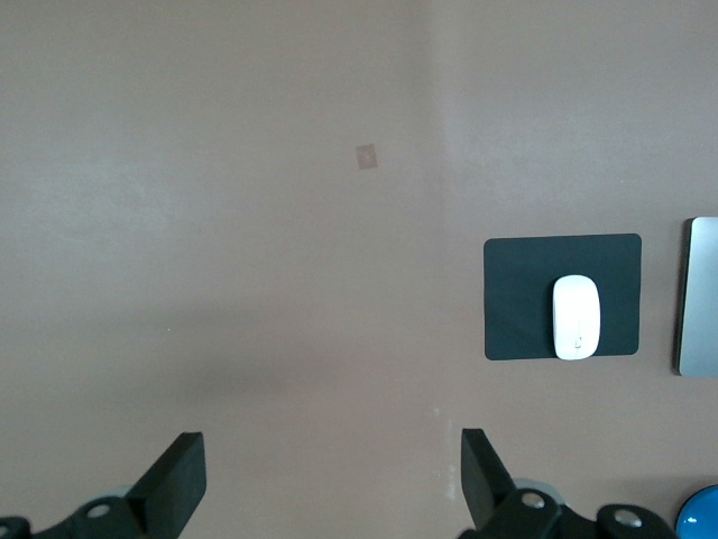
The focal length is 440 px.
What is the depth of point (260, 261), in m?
0.564
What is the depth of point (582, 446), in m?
0.596
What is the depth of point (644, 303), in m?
0.574
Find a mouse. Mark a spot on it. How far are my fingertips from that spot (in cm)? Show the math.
Where the fingertips would meet: pixel (335, 438), depth ≈ 16.4 cm
Mouse: pixel (576, 318), depth ≈ 55.1 cm
Ahead = object depth - fingertip depth = 55.1 - 16.4 = 38.7 cm
Right of the fingertips ≈ 28.2 cm
Down from the fingertips ≈ -0.6 cm
Distance = sqrt(ahead^2 + right^2 + down^2) = sqrt(38.7^2 + 28.2^2 + (-0.6)^2) = 47.9 cm
